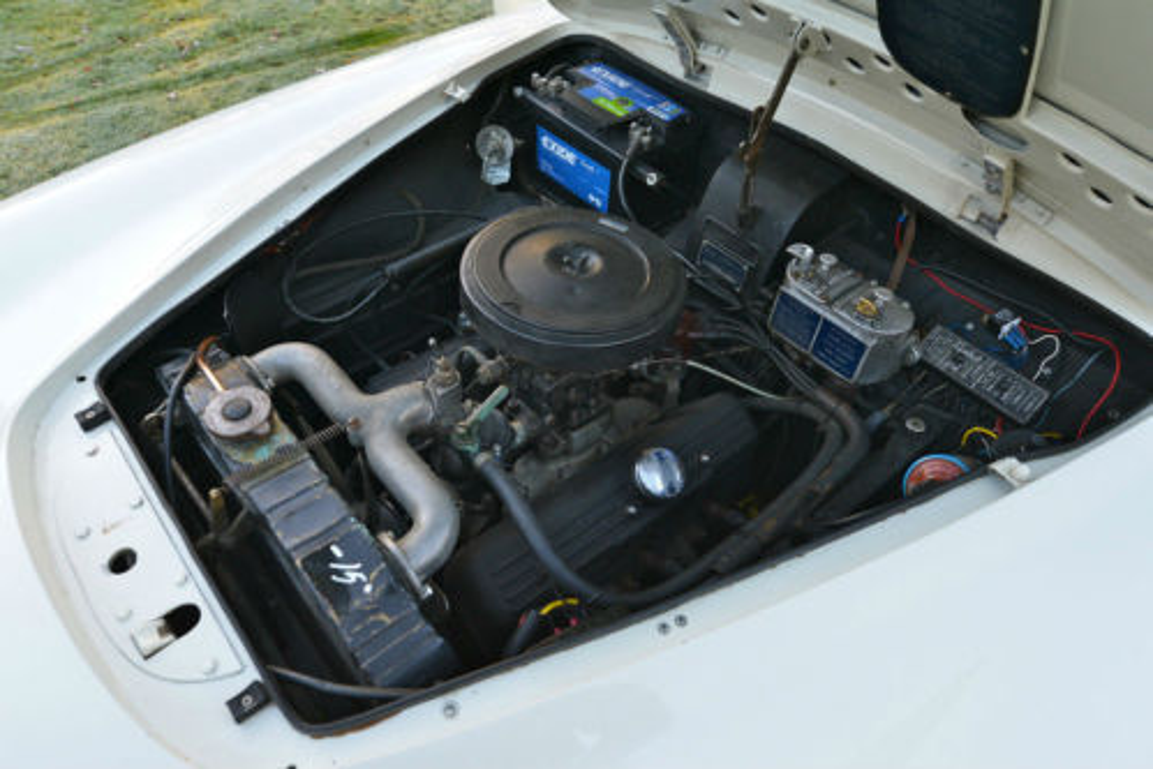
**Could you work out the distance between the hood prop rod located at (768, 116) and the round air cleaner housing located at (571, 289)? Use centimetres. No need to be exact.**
51 centimetres

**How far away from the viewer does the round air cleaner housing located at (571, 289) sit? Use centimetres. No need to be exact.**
173 centimetres

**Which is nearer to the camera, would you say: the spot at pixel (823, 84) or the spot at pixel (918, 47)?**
the spot at pixel (918, 47)

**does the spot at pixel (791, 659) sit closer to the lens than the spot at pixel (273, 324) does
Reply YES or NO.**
YES

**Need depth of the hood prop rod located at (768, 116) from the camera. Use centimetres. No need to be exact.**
192 centimetres

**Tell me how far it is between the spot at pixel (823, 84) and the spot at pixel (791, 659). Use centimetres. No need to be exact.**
116 centimetres

